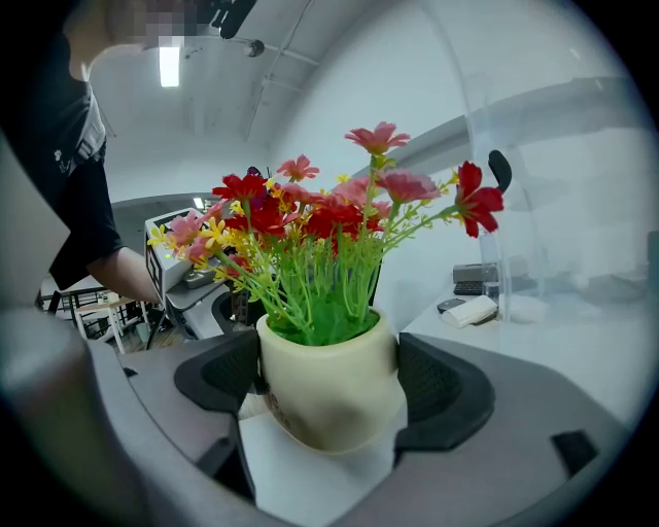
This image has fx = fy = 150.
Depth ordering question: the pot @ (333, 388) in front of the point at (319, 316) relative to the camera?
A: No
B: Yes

B

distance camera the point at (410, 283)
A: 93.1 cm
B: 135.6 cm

A

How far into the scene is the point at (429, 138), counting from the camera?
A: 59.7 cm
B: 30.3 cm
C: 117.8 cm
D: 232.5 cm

A

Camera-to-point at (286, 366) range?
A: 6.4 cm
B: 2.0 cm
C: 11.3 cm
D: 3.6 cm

A

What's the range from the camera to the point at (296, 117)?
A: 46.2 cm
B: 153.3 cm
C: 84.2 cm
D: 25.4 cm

B

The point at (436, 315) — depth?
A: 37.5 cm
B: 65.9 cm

A

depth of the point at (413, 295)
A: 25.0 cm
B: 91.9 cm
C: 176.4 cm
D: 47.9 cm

B

